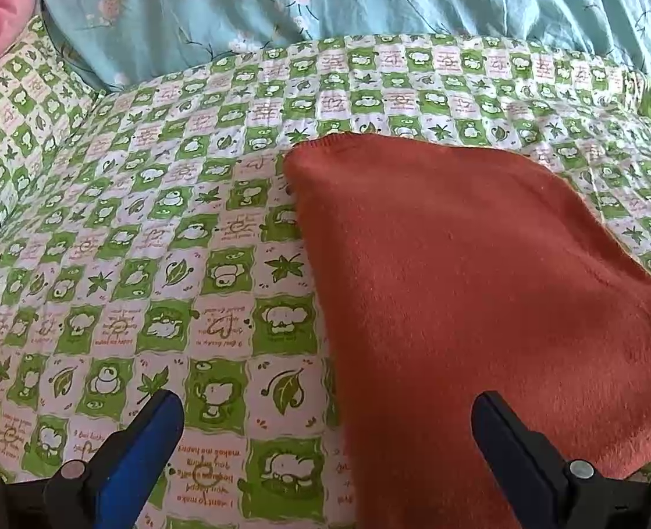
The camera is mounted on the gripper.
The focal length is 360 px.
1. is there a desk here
no
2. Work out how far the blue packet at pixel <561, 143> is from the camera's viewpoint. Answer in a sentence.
There isn't a blue packet in this view.
3. Could you estimate how far the green-and-white checked bedspread at pixel <114, 261> is from the camera? Answer in a sentence.
From the viewpoint of this photo, the green-and-white checked bedspread at pixel <114, 261> is 10.7 inches away.
4. Give a pixel on the rust-orange knitted garment, and its distance along the optical axis in inches.
<457, 319>, 6.4 inches
